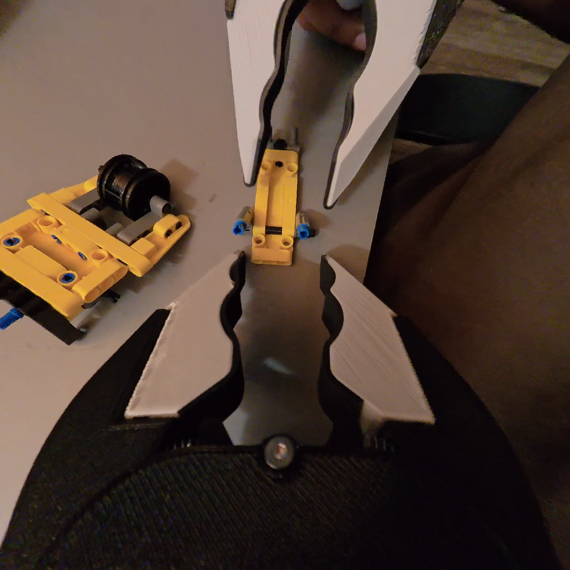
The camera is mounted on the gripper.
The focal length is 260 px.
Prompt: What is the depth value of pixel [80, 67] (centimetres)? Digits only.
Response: 18.1

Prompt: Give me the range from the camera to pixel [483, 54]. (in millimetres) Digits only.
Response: 1193

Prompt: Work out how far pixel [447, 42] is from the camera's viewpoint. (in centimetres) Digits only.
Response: 119.7

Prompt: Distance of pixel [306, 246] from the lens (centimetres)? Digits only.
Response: 15.8

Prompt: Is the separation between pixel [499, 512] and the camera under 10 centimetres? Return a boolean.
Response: True

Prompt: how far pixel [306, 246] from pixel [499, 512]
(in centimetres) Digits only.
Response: 13.0

